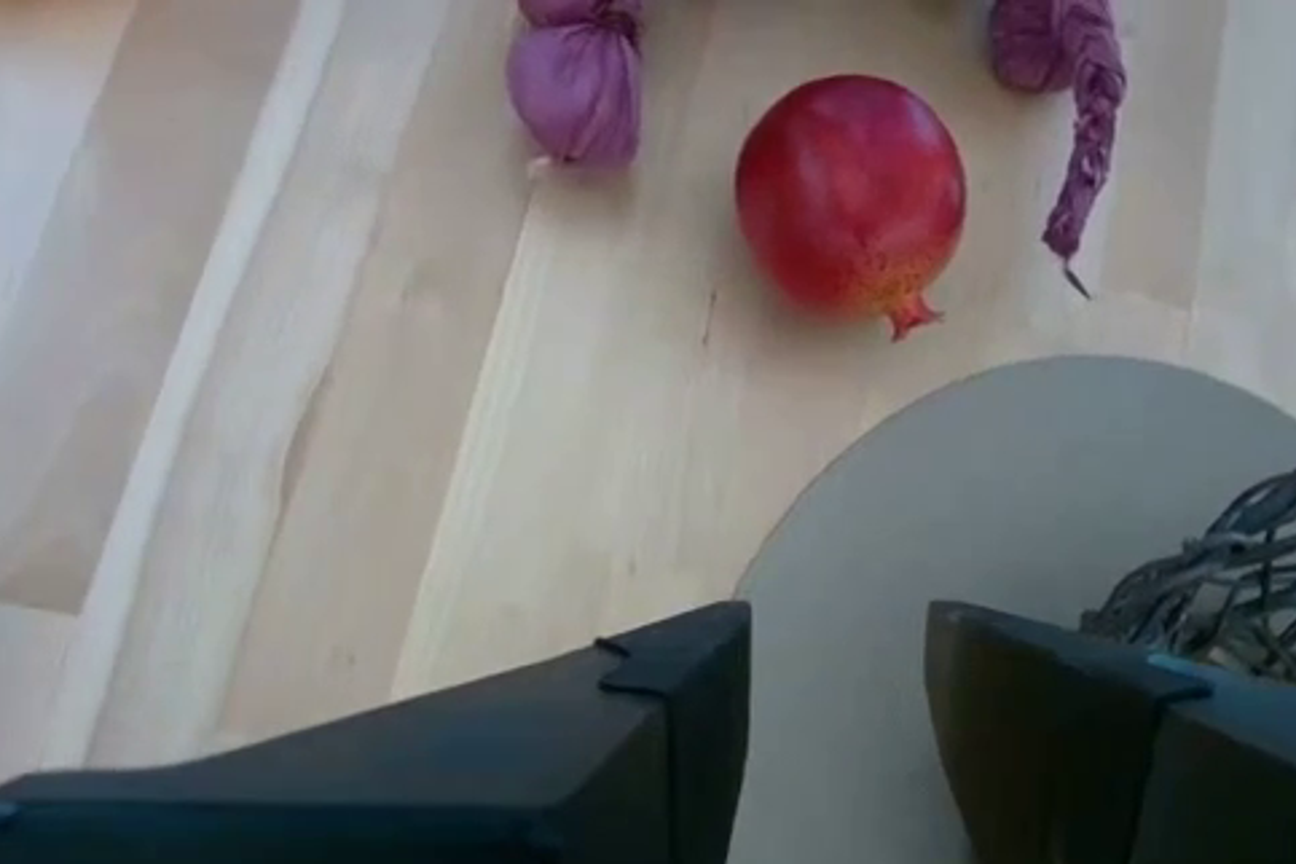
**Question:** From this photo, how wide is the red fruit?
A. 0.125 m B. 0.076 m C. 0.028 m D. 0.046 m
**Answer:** B

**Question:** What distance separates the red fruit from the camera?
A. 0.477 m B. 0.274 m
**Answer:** B

